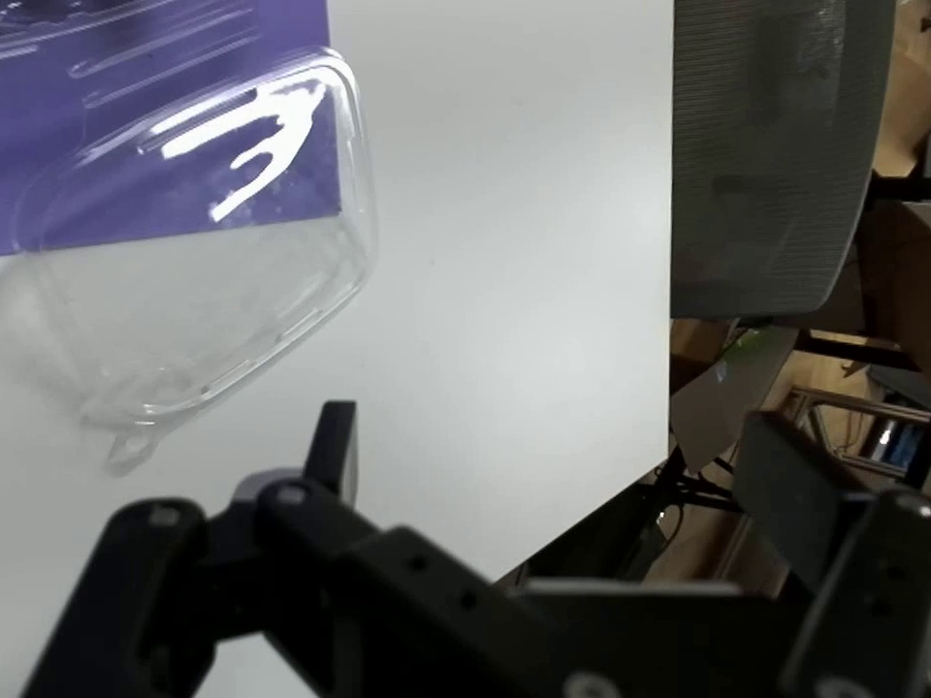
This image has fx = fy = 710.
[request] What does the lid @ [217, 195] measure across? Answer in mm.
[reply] 181 mm
